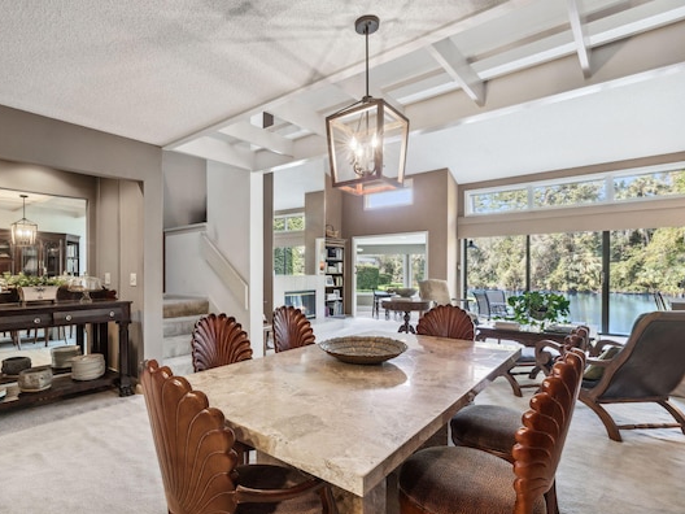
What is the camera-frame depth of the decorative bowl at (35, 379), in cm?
321.5
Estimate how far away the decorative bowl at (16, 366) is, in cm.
347.9
